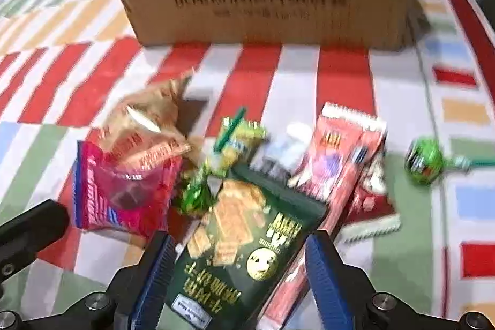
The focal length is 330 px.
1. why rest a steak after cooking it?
Resting lets the juices settle so fewer run out when you cut it.
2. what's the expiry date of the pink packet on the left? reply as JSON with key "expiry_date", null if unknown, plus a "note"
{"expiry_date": null, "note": "can't tell, no expiry date is readable in the photo"}
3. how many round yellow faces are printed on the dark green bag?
There is one round yellow face on it.
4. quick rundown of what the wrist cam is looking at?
A pile of wrapped snacks and candy is lying on a colorful striped cloth, with a dark green bag at the front. Part of a cardboard container shows at the top. The gripper's dark fingers are at the bottom and left edges.
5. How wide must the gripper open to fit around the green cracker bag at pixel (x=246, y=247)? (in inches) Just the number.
1.9
